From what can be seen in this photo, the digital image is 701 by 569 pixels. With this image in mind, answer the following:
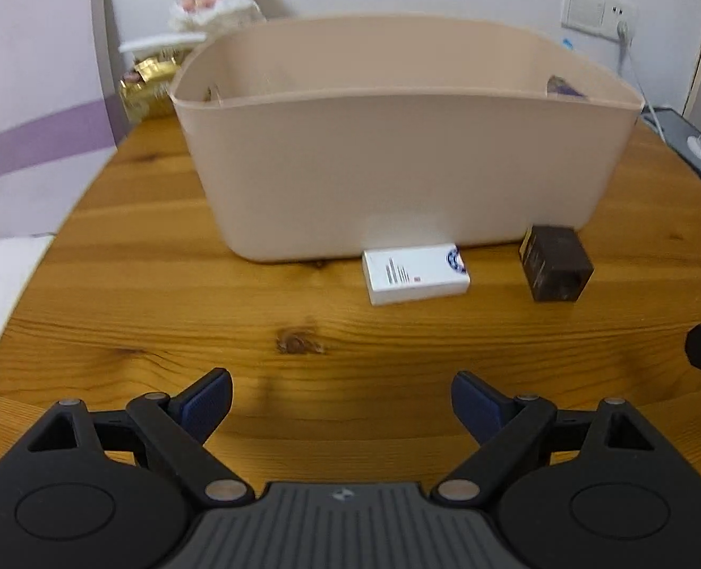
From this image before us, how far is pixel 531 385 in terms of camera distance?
0.195 m

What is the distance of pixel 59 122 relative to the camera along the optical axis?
1.701ft

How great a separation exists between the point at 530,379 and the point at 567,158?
12.9cm

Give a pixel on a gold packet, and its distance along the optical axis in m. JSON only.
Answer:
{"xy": [149, 80], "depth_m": 0.403}

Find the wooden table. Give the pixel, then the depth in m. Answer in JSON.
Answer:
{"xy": [140, 273], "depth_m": 0.254}

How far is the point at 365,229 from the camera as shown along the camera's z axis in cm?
22.8

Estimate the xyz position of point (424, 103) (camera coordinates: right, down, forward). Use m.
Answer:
(0.034, -0.081, 0.163)

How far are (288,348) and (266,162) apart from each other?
0.099 meters

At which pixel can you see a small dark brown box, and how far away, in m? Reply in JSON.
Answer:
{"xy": [554, 263], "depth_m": 0.211}

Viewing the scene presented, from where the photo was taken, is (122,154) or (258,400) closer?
(258,400)

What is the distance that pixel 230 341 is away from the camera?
0.217 meters

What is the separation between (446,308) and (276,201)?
0.378 ft

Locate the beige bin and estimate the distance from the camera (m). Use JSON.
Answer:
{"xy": [406, 167], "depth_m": 0.193}

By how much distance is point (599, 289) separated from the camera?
23.7cm

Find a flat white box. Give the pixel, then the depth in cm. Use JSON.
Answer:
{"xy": [416, 273], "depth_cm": 22.9}

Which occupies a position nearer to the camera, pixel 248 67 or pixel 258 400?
pixel 258 400

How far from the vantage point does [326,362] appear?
20.8cm

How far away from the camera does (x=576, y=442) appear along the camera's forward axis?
0.086 meters

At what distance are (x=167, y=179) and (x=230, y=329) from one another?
0.632 ft

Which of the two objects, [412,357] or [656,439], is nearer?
[656,439]

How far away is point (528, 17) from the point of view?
1.705ft

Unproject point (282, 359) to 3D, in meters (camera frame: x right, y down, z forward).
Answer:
(-0.036, 0.040, 0.210)
